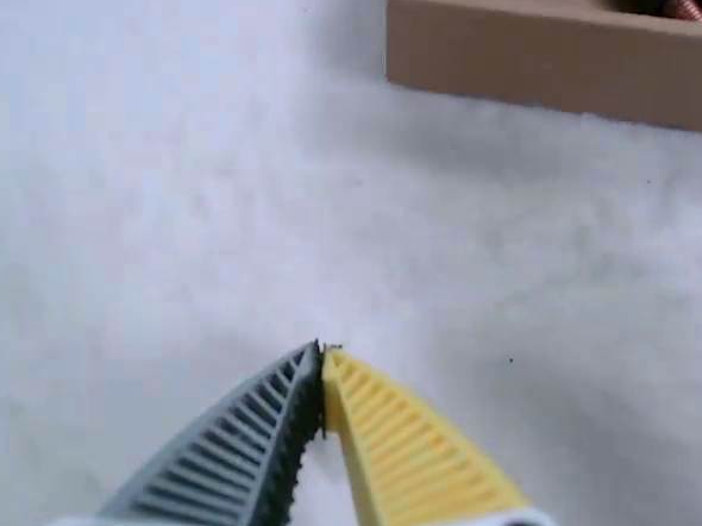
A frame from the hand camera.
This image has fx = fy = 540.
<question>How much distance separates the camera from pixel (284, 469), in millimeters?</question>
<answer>Roughly 96 millimeters.</answer>
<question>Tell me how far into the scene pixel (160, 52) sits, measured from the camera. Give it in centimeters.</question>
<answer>Close to 17.2 centimeters.</answer>
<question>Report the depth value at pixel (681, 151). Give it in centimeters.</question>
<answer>That's 17.0 centimeters.</answer>
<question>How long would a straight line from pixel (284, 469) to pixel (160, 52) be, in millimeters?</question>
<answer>Around 138 millimeters.</answer>
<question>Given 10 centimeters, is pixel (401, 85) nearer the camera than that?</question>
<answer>No.</answer>
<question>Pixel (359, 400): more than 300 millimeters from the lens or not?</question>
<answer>No.</answer>
